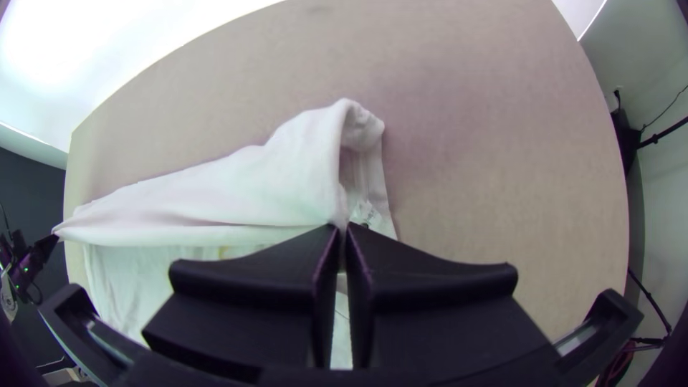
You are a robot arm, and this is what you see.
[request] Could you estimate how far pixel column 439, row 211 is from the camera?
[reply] The depth is 0.169 m.
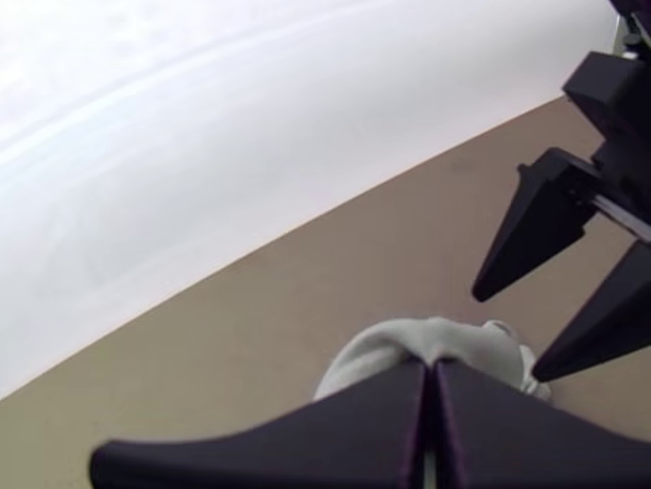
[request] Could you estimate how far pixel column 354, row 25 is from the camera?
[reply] The depth is 0.541 m.
